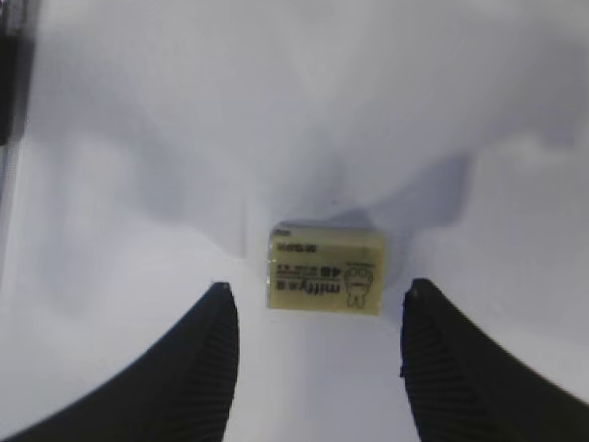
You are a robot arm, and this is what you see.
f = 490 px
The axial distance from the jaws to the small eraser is 1.4 cm.
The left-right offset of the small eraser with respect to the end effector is 0.2 cm to the right.
